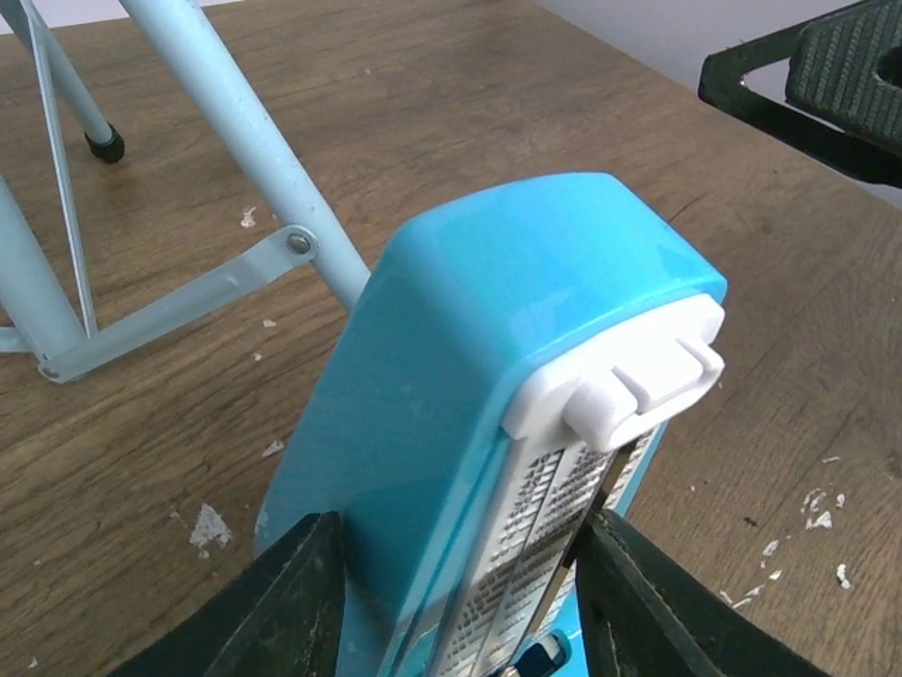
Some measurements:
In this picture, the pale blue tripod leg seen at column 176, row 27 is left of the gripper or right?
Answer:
left
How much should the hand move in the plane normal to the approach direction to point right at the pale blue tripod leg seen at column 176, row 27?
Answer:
5.9 centimetres left, then 8.3 centimetres up
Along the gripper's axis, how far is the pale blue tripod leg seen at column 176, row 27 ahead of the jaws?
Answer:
around 5.9 centimetres
